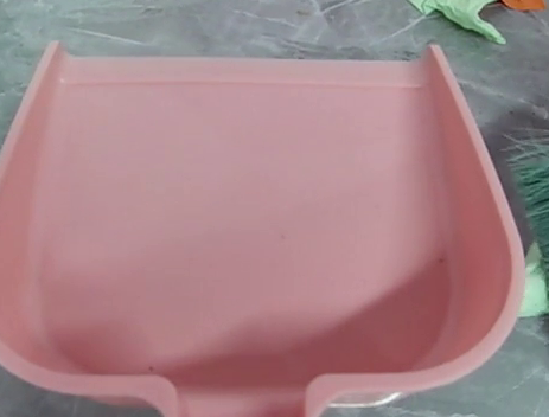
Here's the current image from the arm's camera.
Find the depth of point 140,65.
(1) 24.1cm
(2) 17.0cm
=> (2) 17.0cm
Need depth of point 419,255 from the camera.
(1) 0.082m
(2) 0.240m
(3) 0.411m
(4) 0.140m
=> (4) 0.140m
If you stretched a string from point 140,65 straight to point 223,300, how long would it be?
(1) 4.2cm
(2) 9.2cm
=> (2) 9.2cm
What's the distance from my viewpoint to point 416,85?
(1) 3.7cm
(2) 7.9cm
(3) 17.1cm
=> (3) 17.1cm
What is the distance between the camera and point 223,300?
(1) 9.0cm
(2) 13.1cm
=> (2) 13.1cm
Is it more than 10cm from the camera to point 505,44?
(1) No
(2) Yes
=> (2) Yes
